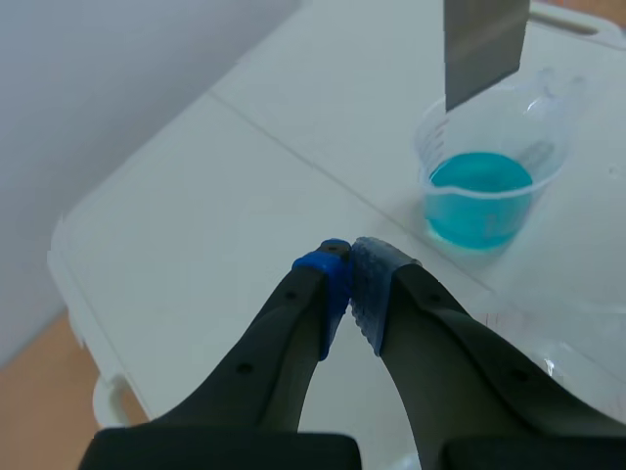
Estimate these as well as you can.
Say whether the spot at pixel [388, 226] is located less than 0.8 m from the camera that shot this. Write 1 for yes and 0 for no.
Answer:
1
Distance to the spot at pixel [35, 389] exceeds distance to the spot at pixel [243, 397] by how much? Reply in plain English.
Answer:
0.547 m more distance.
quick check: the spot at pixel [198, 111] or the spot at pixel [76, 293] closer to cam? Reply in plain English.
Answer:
The spot at pixel [76, 293] is closer to the camera.
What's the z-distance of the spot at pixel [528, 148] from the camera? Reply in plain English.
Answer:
0.277 m from the camera.
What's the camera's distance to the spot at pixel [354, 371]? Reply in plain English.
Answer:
That's 0.279 m.
